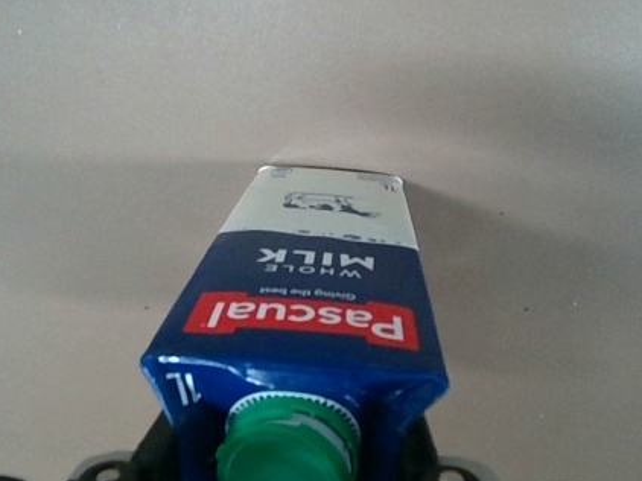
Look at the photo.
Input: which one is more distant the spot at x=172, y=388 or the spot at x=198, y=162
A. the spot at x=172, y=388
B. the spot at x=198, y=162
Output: B
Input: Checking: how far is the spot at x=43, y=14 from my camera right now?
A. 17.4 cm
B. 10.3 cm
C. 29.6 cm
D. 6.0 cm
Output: C
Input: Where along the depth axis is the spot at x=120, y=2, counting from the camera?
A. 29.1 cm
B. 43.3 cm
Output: A
